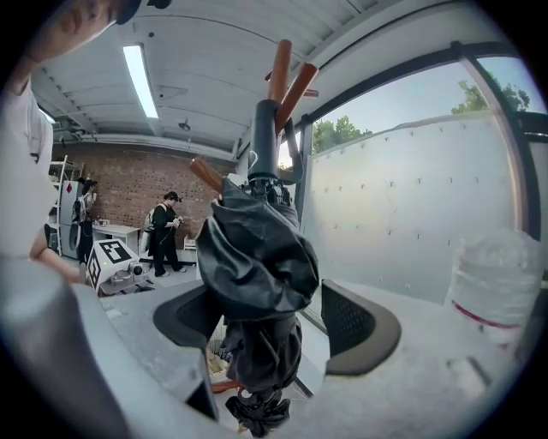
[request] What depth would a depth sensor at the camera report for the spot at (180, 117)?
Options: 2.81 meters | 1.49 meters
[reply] 1.49 meters
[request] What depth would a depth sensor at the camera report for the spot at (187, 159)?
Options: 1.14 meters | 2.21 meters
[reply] 2.21 meters
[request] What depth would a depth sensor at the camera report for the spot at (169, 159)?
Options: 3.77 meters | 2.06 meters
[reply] 2.06 meters
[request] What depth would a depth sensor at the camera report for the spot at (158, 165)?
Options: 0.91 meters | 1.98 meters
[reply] 1.98 meters
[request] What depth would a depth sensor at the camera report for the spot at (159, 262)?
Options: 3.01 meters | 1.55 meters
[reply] 1.55 meters
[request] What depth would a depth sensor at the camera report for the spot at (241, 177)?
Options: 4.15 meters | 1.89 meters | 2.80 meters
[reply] 1.89 meters
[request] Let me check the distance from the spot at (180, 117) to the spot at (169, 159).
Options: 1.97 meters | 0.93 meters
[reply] 0.93 meters
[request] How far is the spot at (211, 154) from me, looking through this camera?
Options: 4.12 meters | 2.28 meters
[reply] 2.28 meters
